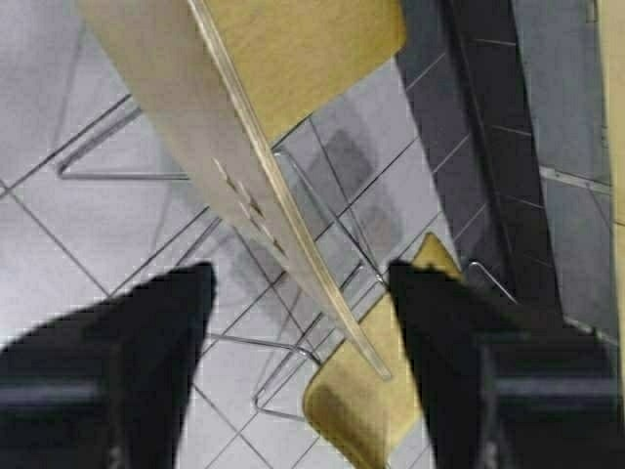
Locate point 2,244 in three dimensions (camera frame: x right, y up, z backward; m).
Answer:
(-0.509, 0.013, -1.056)

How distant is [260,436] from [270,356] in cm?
21.3

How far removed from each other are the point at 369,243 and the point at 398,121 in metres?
0.296

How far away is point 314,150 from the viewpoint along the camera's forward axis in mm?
1382

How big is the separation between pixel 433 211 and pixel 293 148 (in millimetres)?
498

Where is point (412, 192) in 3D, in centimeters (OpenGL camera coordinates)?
(24.5, 14.9, -161.3)

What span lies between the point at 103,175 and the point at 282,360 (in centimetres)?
66.7

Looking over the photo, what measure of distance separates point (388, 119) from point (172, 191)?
0.540 m

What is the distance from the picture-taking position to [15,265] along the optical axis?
1081 millimetres

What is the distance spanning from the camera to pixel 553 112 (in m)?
1.565

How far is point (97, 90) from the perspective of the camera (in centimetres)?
107.0

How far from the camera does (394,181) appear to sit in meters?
1.558

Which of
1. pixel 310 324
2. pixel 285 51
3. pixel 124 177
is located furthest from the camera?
pixel 310 324

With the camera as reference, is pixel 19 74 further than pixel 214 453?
No

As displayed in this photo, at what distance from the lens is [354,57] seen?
0.860 m

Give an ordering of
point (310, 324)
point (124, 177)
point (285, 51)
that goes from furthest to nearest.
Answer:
point (310, 324) → point (124, 177) → point (285, 51)

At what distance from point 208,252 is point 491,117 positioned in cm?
85.0

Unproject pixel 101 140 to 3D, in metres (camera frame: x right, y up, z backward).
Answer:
(-0.364, 0.192, -1.105)

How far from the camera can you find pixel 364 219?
1538mm

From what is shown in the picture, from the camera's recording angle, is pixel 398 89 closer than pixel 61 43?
No

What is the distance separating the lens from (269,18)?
2.544ft

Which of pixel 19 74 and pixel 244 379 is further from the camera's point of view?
pixel 244 379

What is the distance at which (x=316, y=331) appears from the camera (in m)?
1.603
